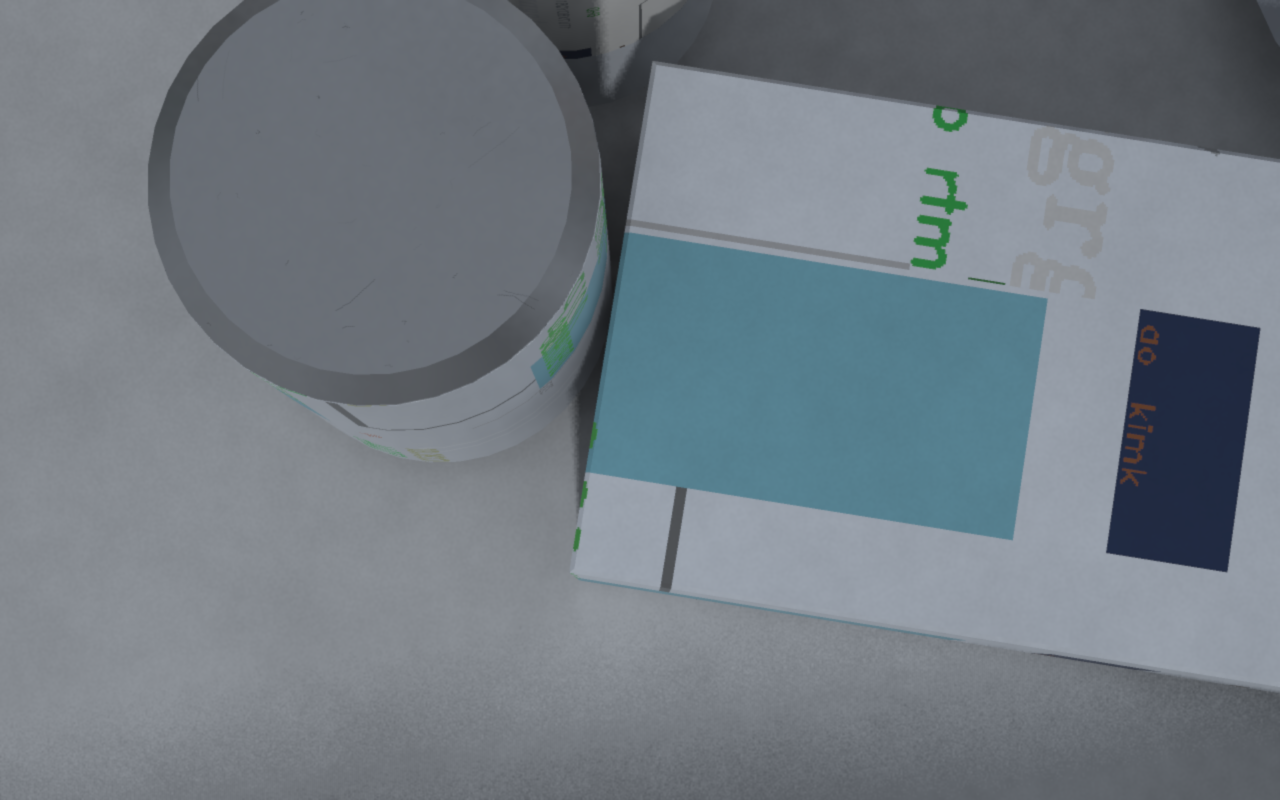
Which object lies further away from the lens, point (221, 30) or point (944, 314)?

Point (944, 314)

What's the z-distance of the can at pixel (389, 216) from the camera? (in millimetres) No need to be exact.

333 mm

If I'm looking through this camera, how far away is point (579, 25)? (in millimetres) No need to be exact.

396 mm

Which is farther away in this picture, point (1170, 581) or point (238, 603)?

Point (238, 603)

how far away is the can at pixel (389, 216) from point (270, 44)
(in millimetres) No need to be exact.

31 mm

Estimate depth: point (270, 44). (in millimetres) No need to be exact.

336 mm

